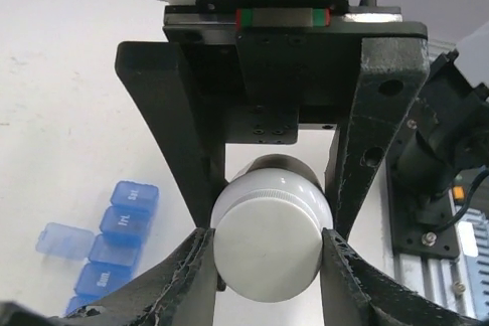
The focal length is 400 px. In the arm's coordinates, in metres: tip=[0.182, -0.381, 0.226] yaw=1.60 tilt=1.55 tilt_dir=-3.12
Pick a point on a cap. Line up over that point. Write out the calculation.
Cap: pixel (272, 242)
Going straight down, the gripper lands at: (270, 238)
Gap right in the picture ~ -0.001 m
Gap up in the picture ~ -0.007 m
Picture right, in the arm's axes = (cos(yaw), sin(yaw)) = (cos(1.60), sin(1.60)) = (-0.029, 1.000)
Picture up, in the arm's axes = (-sin(yaw), cos(yaw)) = (-1.000, -0.029)
Move = gap right * picture right + gap up * picture up = -0.001 * (-0.029, 1.000) + (-0.007) * (-1.000, -0.029) = (0.007, -0.001) m
New position = tip + move = (0.182, -0.381) + (0.007, -0.001) = (0.189, -0.382) m
Distance to move = sqrt(0.007**2 + (-0.001)**2) = 0.007 m
Lined up already (within 0.02 m)? 0.007 < 0.02, so yes
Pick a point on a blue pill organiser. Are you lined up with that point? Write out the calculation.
Blue pill organiser: pixel (120, 225)
Going straight down, the gripper lands at: (270, 238)
Gap right in the picture ~ -0.110 m
Gap up in the picture ~ 0.109 m
Picture right, in the arm's axes = (cos(yaw), sin(yaw)) = (cos(1.60), sin(1.60)) = (-0.029, 1.000)
Picture up, in the arm's axes = (-sin(yaw), cos(yaw)) = (-1.000, -0.029)
Move = gap right * picture right + gap up * picture up = -0.110 * (-0.029, 1.000) + 0.109 * (-1.000, -0.029) = (-0.106, -0.113) m
New position = tip + move = (0.182, -0.381) + (-0.106, -0.113) = (0.076, -0.494) m
Distance to move = sqrt((-0.106)**2 + (-0.113)**2) = 0.155 m
Lined up (within 0.02 m)? 0.155 >= 0.02, so no
